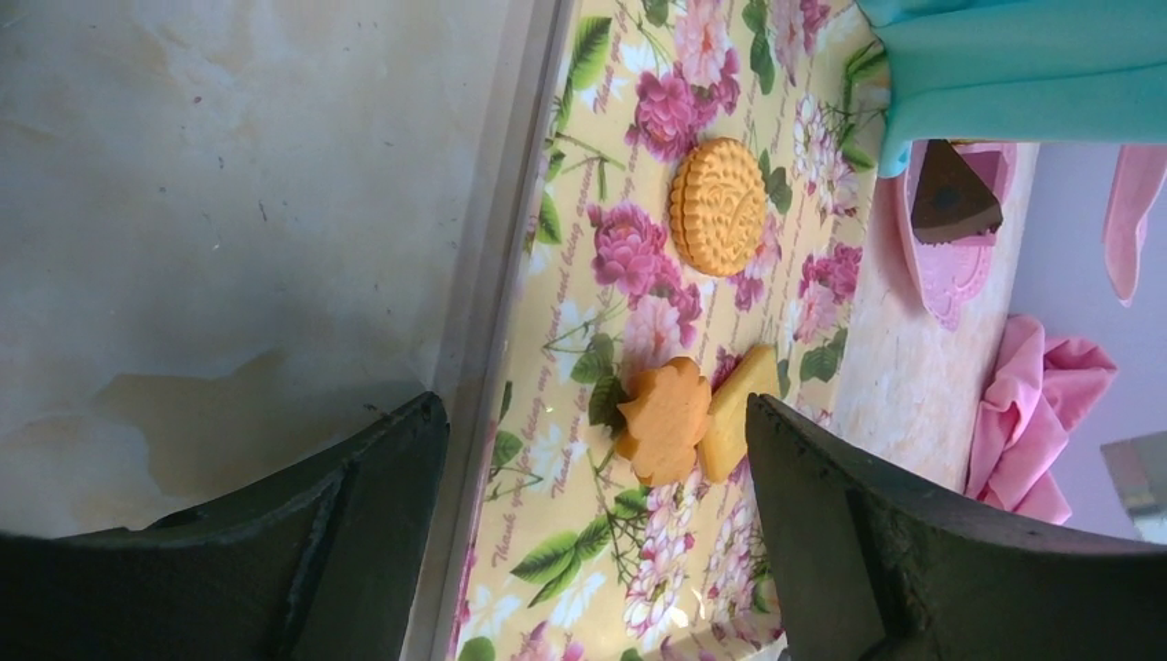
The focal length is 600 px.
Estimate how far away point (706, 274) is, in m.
0.216
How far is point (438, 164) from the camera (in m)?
0.145
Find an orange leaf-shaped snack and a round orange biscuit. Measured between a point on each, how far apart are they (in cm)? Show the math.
Orange leaf-shaped snack: pixel (666, 413), depth ≈ 19.6 cm
Round orange biscuit: pixel (719, 189), depth ≈ 20.5 cm
Difference in the image plane ≈ 7.8 cm
Depth difference = 20.5 - 19.6 = 0.9 cm
Straight-line distance = √(difference in the image plane² + depth difference²) = √(7.8² + 0.9²) = 7.9 cm
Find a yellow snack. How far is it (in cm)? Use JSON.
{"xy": [756, 375], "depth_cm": 24.4}
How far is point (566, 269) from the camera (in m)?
0.175
